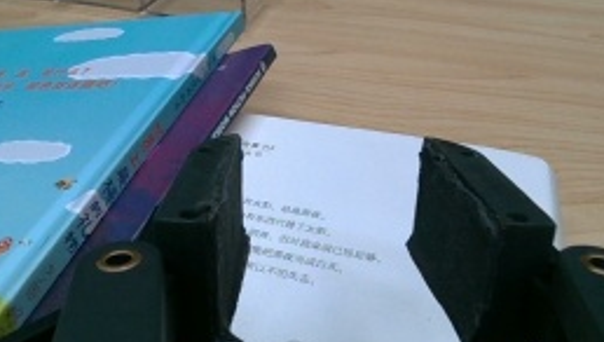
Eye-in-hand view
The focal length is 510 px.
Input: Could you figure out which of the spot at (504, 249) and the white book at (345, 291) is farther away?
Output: white book at (345, 291)
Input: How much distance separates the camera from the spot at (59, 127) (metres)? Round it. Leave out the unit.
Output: 0.19
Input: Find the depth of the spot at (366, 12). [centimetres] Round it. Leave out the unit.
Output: 36
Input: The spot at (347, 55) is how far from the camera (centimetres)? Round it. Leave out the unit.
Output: 32
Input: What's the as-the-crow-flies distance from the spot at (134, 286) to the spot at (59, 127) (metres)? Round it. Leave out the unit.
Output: 0.15
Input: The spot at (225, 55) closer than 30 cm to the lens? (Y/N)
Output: Y
